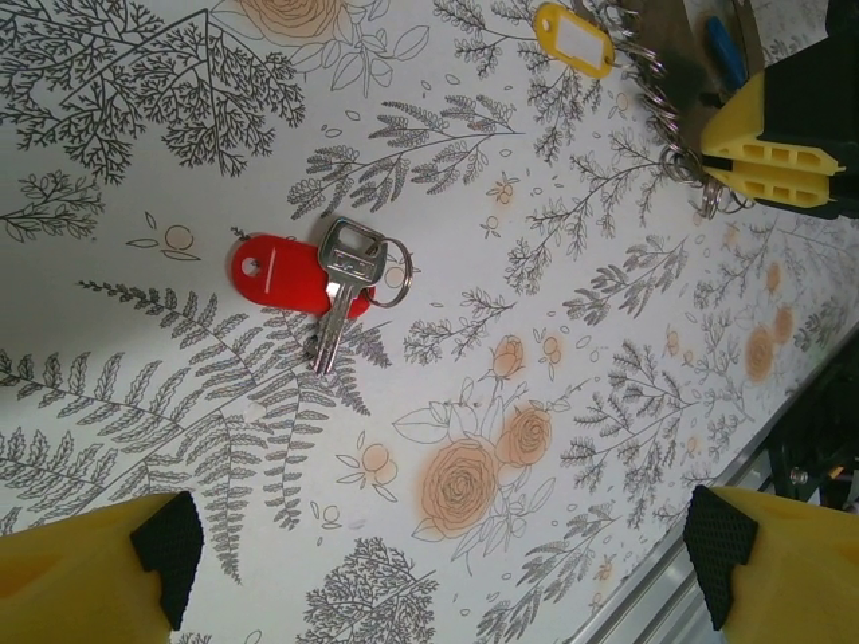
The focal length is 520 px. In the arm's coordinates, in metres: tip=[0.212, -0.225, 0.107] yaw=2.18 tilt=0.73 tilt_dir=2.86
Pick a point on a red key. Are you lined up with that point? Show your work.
Red key: at (289, 278)
Spot straight below the gripper: (277, 425)
Offset right in the image ≈ 0.003 m
Offset up in the image ≈ 0.048 m
Image right, in the arm's axes = (cos(yaw), sin(yaw)) = (cos(2.18), sin(2.18)) = (-0.572, 0.820)
Image up, in the arm's axes = (-sin(yaw), cos(yaw)) = (-0.820, -0.572)
Move = offset right × image right + offset up × image up = 0.003 × (-0.572, 0.820) + 0.048 × (-0.820, -0.572) = (-0.041, -0.025) m
Target = tip + move = (0.212, -0.225) + (-0.041, -0.025) = (0.171, -0.250) m
Distance to move = √((-0.041)² + (-0.025)²) = 0.048 m
Lined up (within 0.02 m)? 0.048 ≥ 0.02, so no
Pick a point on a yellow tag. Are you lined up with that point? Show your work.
Yellow tag: at (573, 36)
Spot straight below the gripper: (277, 425)
Offset right in the image ≈ 0.136 m
Offset up in the image ≈ 0.161 m
Image right, in the arm's axes = (cos(yaw), sin(yaw)) = (cos(2.18), sin(2.18)) = (-0.572, 0.820)
Image up, in the arm's axes = (-sin(yaw), cos(yaw)) = (-0.820, -0.572)
Move = offset right × image right + offset up × image up = 0.136 × (-0.572, 0.820) + 0.161 × (-0.820, -0.572) = (-0.210, 0.019) m
Target = tip + move = (0.212, -0.225) + (-0.210, 0.019) = (0.002, -0.206) m
Distance to move = √((-0.210)² + 0.019²) = 0.211 m
Lined up (within 0.02 m)? 0.211 ≥ 0.02, so no
